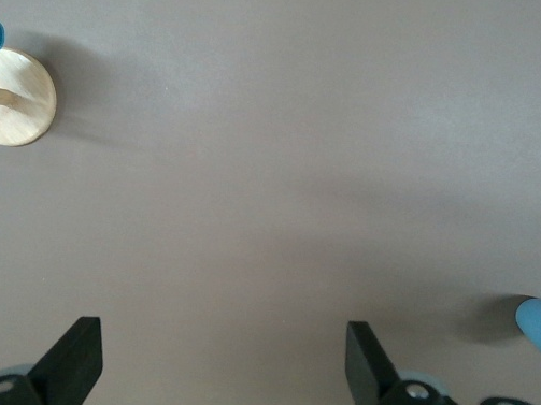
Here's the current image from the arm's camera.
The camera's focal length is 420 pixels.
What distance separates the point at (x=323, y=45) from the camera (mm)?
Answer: 559 mm.
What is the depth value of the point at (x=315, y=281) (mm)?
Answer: 624 mm.
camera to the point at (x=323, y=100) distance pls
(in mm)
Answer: 573 mm.
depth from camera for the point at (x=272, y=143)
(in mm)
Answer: 581 mm.
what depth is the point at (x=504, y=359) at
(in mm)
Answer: 661 mm.
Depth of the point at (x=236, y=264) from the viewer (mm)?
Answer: 614 mm.
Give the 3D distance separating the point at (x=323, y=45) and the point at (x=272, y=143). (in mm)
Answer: 148 mm.
